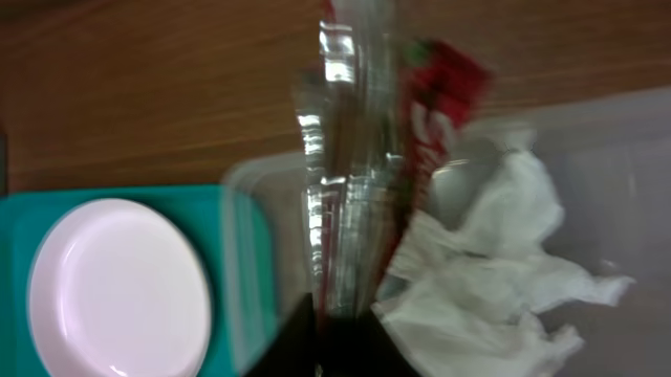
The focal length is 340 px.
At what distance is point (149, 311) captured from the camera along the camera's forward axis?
0.304m

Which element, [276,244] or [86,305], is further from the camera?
[86,305]

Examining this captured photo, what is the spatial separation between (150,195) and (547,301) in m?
0.318

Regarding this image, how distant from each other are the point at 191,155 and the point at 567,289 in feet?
0.985

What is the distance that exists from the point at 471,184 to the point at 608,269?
0.333 ft

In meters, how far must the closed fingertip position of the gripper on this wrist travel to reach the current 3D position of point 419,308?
0.153

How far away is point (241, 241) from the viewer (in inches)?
11.19

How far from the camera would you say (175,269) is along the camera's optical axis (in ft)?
0.977

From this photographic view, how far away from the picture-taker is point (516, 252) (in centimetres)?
21.7

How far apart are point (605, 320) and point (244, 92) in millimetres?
313

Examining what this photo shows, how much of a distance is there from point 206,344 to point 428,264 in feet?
0.640

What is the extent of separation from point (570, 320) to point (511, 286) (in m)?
0.056

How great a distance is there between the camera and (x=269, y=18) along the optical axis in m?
0.285

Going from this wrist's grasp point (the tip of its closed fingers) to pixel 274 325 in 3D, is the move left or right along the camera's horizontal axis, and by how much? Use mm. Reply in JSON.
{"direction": "left", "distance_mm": 47}

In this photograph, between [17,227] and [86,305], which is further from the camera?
[17,227]

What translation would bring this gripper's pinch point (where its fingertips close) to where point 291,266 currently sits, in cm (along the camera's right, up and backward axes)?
(-3.2, -2.8, -17.4)

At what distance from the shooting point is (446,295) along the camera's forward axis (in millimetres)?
225

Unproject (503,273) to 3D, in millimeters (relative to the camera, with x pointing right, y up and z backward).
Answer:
(107, -54, -212)

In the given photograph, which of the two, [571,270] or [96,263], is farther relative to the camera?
[96,263]

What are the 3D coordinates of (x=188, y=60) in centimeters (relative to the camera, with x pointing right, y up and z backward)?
(-12.9, 11.4, -30.4)

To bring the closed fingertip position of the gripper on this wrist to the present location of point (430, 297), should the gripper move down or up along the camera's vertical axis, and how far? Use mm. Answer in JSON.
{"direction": "down", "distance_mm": 40}

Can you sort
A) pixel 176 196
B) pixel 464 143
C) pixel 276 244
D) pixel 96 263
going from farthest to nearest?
1. pixel 96 263
2. pixel 176 196
3. pixel 276 244
4. pixel 464 143

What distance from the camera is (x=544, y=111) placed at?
0.235 metres

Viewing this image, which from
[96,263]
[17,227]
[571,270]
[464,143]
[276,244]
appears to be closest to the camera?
[571,270]

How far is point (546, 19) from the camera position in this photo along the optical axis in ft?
0.776

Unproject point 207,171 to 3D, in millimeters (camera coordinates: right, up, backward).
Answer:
(-110, 14, -298)

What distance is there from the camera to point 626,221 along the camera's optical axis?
0.216 m
